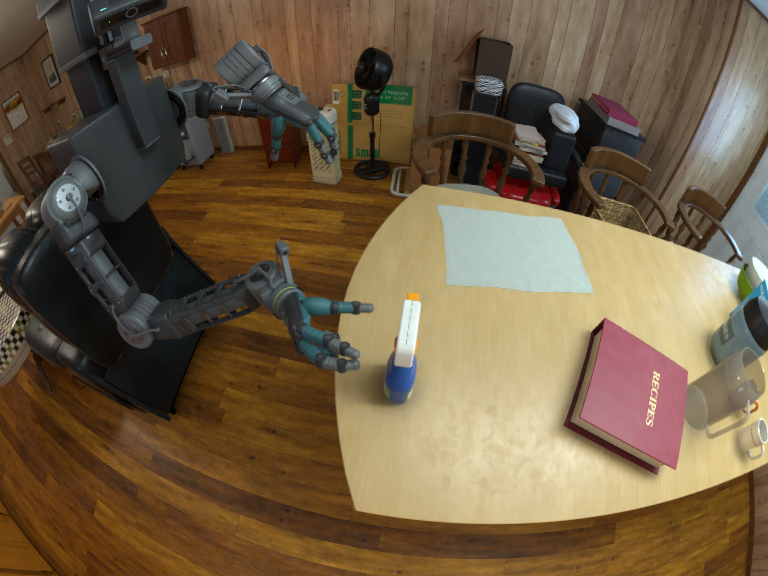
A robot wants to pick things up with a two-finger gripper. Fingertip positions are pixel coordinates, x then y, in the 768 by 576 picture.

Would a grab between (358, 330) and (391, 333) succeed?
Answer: No

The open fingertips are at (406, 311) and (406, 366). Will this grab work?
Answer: No

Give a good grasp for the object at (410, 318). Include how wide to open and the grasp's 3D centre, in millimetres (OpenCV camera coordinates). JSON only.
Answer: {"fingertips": [[391, 330], [423, 334]], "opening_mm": 45, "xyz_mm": [33, 62, 431]}

